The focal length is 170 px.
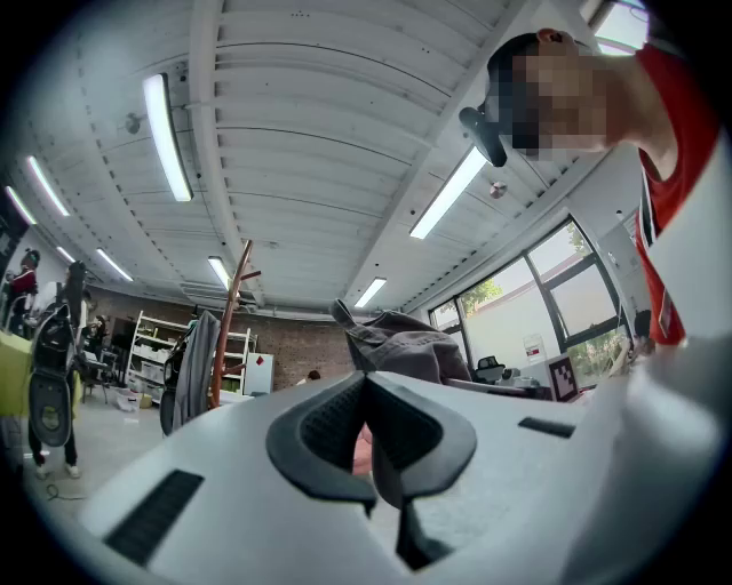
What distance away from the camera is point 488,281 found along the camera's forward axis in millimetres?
2872

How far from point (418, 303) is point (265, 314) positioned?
11.961ft

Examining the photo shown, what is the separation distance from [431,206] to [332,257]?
5.476 feet

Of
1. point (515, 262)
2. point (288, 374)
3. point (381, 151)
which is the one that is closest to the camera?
point (381, 151)

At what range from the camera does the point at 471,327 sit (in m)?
3.11

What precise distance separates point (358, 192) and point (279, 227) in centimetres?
111.9

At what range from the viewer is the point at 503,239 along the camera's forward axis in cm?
219.7

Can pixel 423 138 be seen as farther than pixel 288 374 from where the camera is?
No

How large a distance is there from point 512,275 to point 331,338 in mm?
4089

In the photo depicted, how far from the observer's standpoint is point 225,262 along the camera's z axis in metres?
2.49

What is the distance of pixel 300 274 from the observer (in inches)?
119.58

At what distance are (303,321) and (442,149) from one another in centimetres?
420.9

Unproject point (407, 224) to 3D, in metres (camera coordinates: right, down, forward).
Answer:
(0.534, -0.856, 2.128)

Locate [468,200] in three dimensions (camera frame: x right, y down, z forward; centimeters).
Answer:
(123.4, -109.2, 178.0)

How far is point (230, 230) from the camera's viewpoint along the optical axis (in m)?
1.78

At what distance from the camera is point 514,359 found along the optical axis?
2.25 meters

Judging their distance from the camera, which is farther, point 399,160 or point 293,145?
point 399,160

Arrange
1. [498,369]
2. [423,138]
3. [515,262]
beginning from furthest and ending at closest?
[515,262], [498,369], [423,138]

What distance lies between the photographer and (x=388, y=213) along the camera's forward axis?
185.6cm

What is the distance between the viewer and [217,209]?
1469mm

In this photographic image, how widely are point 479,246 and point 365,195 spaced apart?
2073 millimetres

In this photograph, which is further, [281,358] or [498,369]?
[281,358]

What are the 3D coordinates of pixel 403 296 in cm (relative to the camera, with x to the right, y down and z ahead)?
(86.2, 14.9, 401.0)
